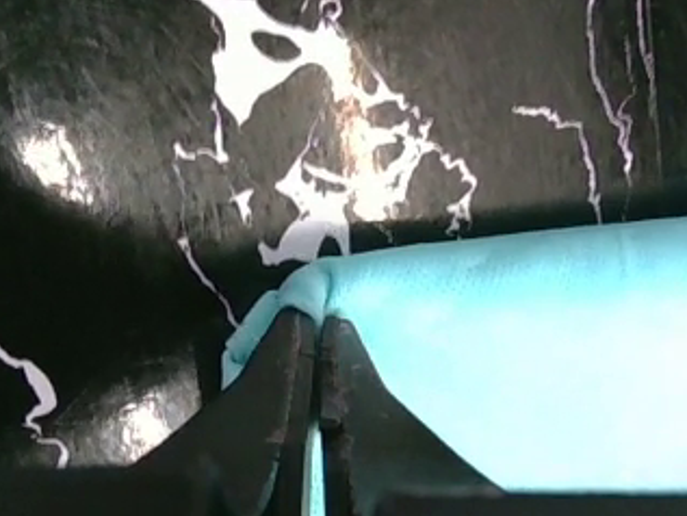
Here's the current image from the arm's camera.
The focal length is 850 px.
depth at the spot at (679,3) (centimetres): 20
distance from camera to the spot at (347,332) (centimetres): 13
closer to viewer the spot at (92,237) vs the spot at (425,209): spot at (92,237)
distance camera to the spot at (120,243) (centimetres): 14
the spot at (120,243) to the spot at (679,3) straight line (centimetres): 15
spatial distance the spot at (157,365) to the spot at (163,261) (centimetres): 2
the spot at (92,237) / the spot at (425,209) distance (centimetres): 7
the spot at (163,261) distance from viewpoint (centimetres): 15
